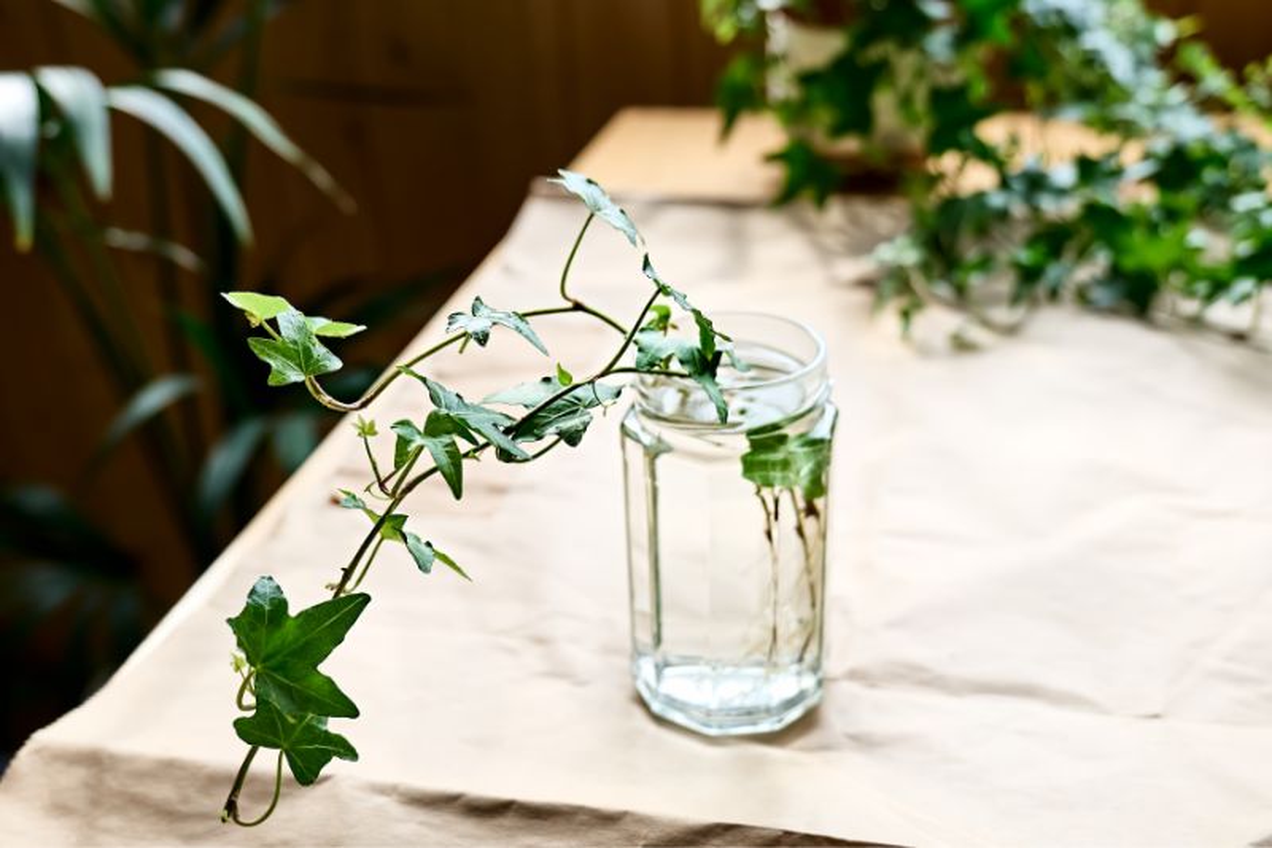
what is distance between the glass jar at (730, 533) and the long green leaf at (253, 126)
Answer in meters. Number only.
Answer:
0.569
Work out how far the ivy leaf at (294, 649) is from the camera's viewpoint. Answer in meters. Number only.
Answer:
0.663
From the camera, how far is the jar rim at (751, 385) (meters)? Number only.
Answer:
0.747
